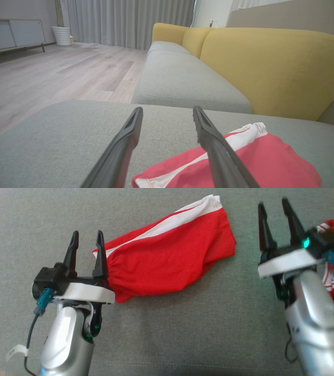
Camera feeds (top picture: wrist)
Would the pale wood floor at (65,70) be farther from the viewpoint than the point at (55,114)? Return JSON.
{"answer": true}
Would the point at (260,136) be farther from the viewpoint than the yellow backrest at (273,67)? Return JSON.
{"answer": false}
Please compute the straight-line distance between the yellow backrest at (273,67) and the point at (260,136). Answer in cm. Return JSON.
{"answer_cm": 44.6}
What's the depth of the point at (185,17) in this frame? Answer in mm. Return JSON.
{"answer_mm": 3197}
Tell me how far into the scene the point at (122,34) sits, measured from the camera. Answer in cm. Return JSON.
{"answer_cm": 324.6}
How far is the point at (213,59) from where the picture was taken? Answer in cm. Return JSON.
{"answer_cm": 114.8}
